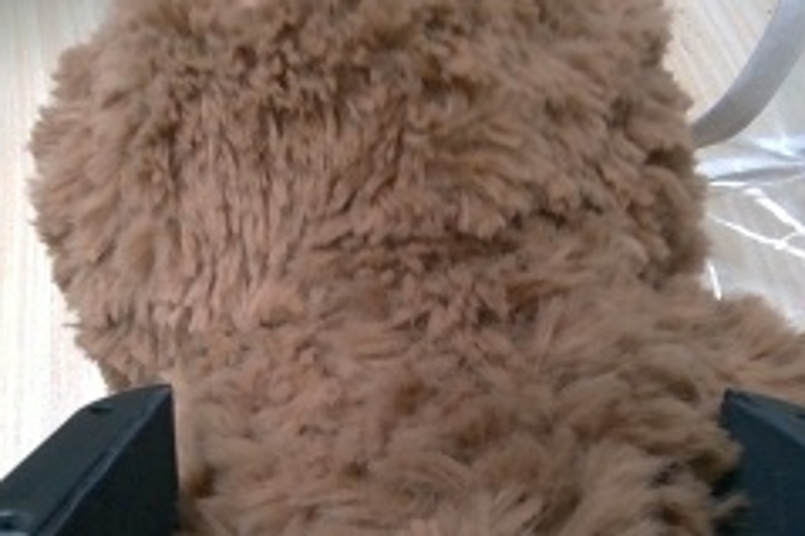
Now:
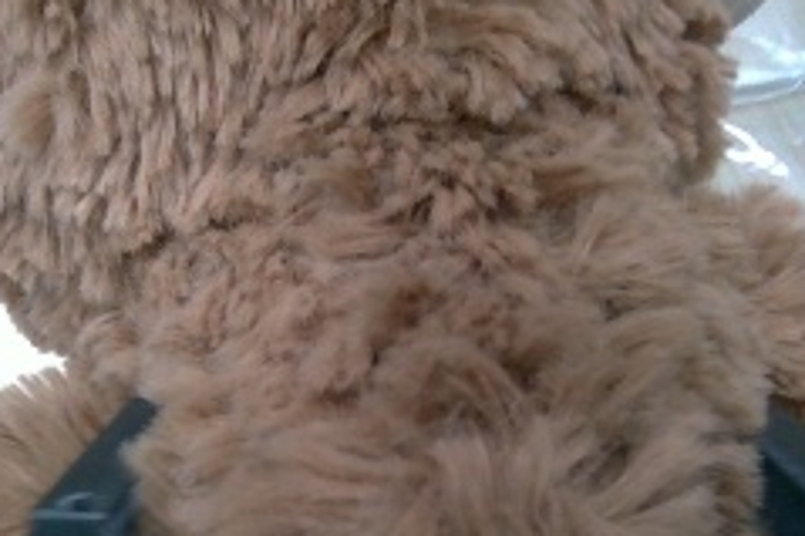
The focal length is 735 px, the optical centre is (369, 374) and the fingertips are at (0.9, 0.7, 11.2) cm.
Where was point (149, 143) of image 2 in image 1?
[223, 266]
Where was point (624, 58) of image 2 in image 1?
[593, 184]
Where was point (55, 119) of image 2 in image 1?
[155, 252]
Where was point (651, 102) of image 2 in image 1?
[622, 215]
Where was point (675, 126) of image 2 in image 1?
[646, 232]
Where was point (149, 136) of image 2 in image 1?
[223, 262]
